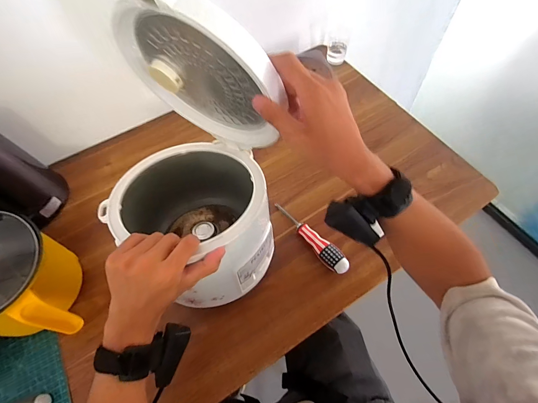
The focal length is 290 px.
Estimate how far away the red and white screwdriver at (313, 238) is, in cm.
54.2
